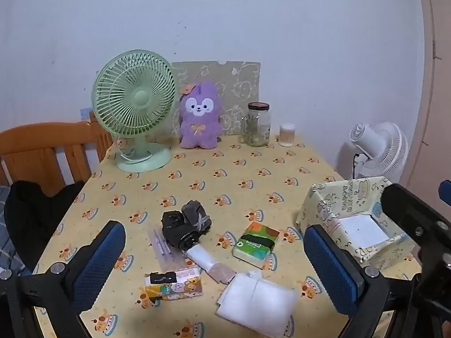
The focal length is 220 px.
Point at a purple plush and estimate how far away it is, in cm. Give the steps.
Location: (200, 107)
Opposite edges: (180, 115), (219, 115)
Size in pixels = 219 - 180 = 39 px
Physical size ≈ 13.0 cm
Distance from the camera = focal length · physical size / size in pixels = 220 · 13.0 / 39 = 73.3 cm
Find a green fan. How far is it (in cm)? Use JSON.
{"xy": [134, 89], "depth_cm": 44.6}
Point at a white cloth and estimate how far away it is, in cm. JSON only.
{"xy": [262, 305], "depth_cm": 21.5}
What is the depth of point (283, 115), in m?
0.811
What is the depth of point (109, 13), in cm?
56.2
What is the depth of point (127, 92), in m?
0.444
